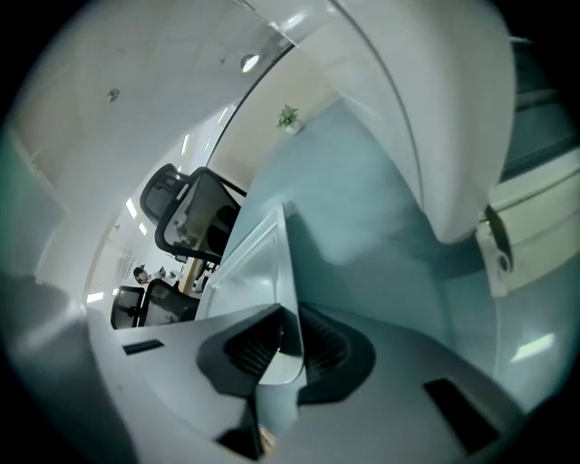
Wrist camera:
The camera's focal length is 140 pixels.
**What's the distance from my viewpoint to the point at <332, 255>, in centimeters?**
11.8 centimeters

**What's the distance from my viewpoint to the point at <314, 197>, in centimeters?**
17.4 centimeters

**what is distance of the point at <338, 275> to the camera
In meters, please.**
0.105 meters

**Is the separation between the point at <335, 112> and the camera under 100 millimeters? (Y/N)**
N

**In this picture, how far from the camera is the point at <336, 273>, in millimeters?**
107 millimeters

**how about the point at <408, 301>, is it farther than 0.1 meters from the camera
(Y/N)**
N

